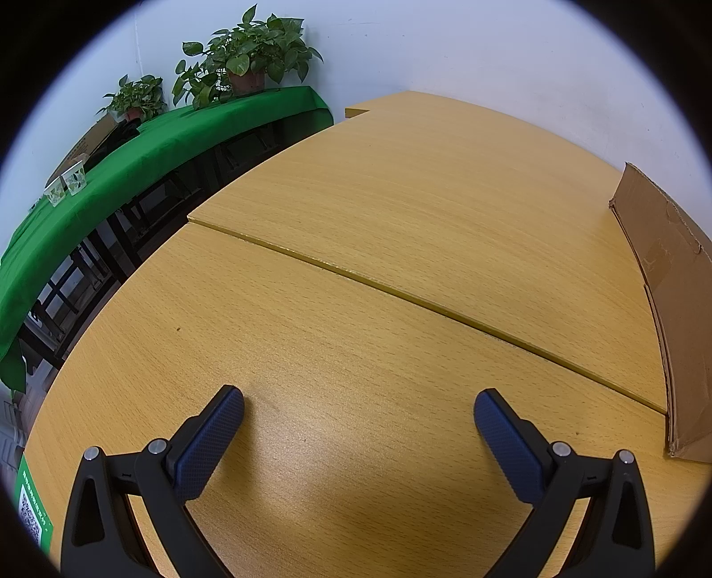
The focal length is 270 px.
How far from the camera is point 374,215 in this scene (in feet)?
0.64

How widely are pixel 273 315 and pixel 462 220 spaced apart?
15.5cm

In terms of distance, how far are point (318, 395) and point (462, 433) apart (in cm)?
6.6

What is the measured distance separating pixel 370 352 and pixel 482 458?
0.07 metres

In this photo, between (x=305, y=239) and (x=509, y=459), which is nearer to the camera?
(x=509, y=459)

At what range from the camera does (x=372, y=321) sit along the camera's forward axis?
0.460 ft

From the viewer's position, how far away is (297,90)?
658 mm

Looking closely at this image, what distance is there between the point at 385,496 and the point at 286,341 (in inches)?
3.37

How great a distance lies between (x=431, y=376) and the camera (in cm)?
12.2

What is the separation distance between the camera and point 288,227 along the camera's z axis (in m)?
0.19

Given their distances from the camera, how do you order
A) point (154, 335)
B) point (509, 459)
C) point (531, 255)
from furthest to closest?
point (531, 255) → point (154, 335) → point (509, 459)

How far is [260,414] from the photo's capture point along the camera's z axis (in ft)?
0.36

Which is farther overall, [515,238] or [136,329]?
[515,238]

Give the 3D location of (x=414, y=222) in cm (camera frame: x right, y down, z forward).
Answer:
(4.1, -6.3, 19.1)

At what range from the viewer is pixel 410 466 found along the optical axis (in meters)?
0.10

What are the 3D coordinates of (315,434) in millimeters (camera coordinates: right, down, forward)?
(-18, 53, 106)

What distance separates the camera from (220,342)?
5.16 inches

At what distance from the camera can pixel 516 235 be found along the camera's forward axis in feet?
0.61

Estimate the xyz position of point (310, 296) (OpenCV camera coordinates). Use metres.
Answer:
(-0.026, -0.006, 0.149)

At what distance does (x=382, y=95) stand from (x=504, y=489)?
0.93m

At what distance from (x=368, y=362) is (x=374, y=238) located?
88 mm

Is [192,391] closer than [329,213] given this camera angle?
Yes

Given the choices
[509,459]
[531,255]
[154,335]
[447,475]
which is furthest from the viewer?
[531,255]
